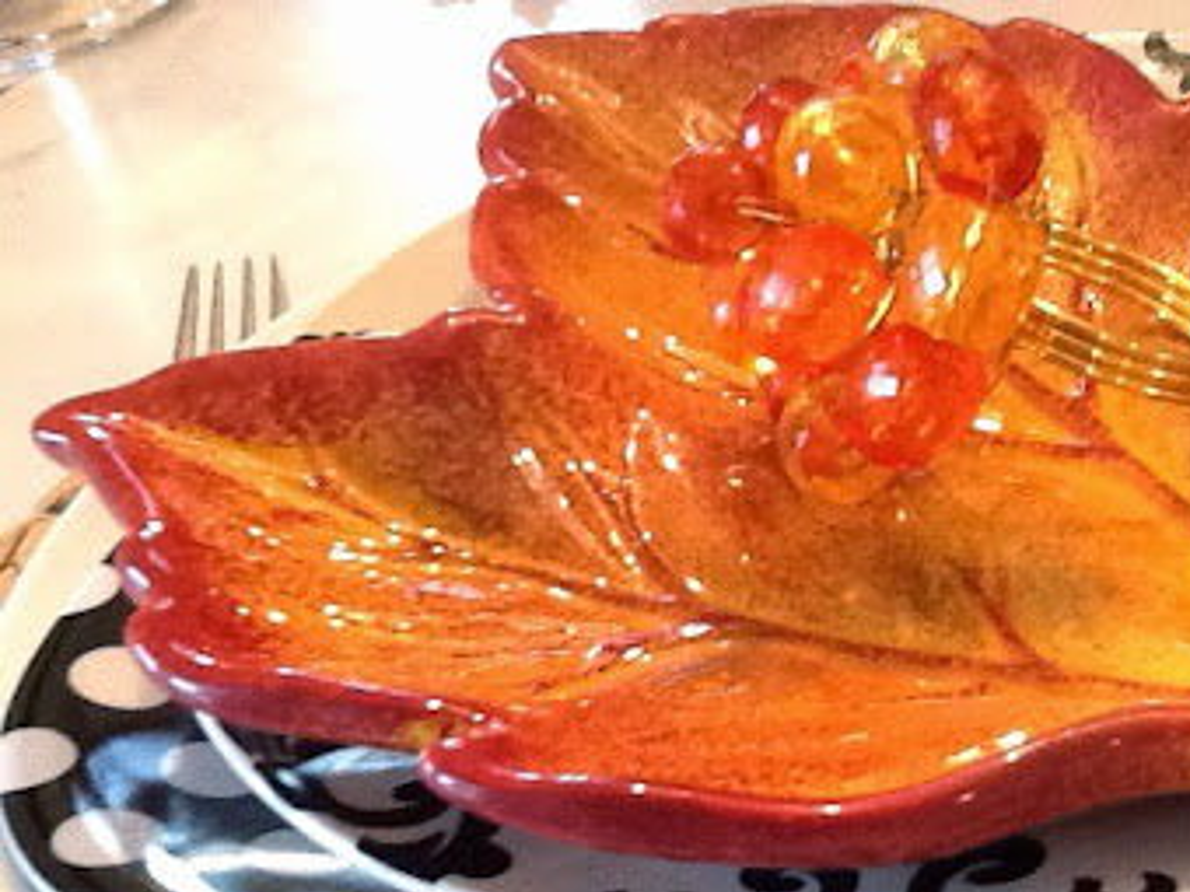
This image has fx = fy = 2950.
How far from the camera would you say point x=1027, y=879 is?
a. 0.520 meters
b. 0.346 meters

b

Guess how far the glass grape cluster at x=873, y=246 is from the lens.
a. 0.062 meters
b. 0.118 meters
c. 0.225 meters
d. 0.427 meters

d

How far away does the orange glass berry at x=967, y=271 sit from the point where this was shot?
a. 0.189 meters
b. 0.416 meters
c. 0.086 meters

b

For the log: distance between the glass grape cluster at x=873, y=246 and the orange glass berry at x=967, y=271 (m)?

0.018 meters

How far into the scene is point x=320, y=397, counting from the camera?
a. 0.422 meters
b. 0.237 meters

a

